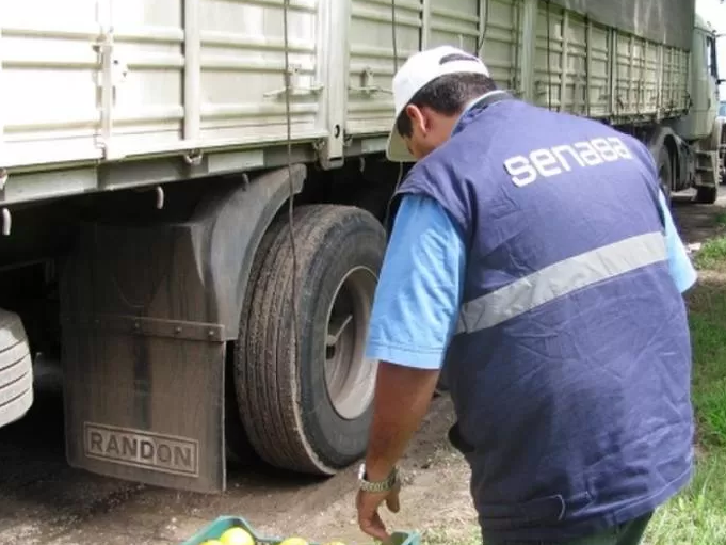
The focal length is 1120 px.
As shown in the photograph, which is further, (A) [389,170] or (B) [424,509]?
(A) [389,170]

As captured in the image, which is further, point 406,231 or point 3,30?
point 3,30

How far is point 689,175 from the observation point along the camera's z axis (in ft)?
48.4

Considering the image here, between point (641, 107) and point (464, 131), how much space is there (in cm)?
956

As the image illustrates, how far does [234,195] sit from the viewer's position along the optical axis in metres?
4.14

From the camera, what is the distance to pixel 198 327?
157 inches

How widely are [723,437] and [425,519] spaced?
5.37 feet

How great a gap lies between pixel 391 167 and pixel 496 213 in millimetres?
3668

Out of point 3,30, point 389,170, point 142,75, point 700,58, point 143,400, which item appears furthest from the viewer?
point 700,58

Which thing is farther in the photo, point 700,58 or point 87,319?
point 700,58

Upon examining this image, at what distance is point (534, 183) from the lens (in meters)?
2.17

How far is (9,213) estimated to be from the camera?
10.0ft

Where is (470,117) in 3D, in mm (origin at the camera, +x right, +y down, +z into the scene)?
(225, -322, 2328)

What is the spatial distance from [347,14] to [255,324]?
1.32m

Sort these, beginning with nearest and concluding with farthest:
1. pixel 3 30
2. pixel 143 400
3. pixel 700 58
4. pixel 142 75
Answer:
pixel 3 30, pixel 142 75, pixel 143 400, pixel 700 58

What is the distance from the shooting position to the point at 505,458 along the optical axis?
2.22 metres

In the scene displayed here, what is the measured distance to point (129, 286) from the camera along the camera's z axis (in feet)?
13.3

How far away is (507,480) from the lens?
222 centimetres

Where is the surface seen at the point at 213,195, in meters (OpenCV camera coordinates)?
(-0.55, -0.28, 4.12)

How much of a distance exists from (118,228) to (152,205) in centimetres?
15

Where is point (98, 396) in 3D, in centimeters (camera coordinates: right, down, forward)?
(-98, 46, 416)

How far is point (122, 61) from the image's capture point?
10.9 ft

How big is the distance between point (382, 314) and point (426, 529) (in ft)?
7.28
